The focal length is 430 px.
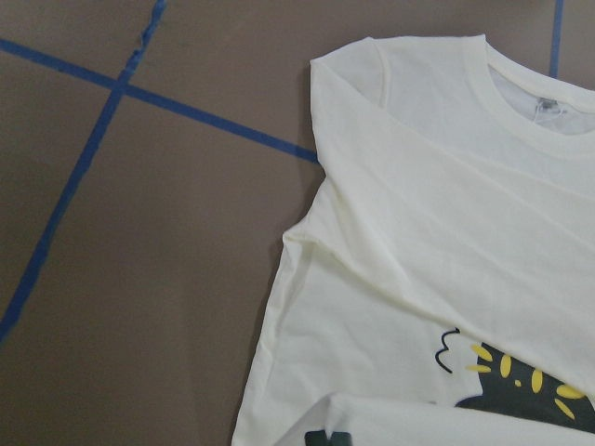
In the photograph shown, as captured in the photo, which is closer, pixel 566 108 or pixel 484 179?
pixel 484 179

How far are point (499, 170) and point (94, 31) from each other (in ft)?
1.281

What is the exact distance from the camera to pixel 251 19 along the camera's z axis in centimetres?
40.8

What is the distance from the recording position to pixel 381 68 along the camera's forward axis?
1.388 feet

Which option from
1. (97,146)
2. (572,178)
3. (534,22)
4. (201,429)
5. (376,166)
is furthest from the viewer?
(534,22)

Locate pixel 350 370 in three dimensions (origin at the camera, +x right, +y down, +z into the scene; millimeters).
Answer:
(41, 113, 338)

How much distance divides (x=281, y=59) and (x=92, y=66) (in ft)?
0.537

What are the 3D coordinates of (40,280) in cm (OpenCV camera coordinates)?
(-18.5, 3.9, 31.1)

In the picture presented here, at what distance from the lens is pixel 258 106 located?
1.261 feet

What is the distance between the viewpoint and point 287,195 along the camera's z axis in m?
0.367

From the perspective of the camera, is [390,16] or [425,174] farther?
[390,16]

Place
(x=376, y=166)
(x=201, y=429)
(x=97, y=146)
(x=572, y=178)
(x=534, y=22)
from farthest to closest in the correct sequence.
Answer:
(x=534, y=22)
(x=572, y=178)
(x=376, y=166)
(x=97, y=146)
(x=201, y=429)

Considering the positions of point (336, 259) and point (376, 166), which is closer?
point (336, 259)

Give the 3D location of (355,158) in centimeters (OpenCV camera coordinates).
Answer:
(5.2, -6.0, 38.9)

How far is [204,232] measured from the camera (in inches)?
13.52

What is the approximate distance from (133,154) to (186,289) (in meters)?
0.118

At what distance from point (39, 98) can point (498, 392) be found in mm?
444

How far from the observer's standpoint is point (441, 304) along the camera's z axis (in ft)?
1.208

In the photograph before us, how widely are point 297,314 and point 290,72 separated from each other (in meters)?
0.220

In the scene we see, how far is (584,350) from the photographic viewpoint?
382 millimetres

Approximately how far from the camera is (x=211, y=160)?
0.361m

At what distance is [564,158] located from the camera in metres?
0.438

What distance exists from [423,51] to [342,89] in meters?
0.104
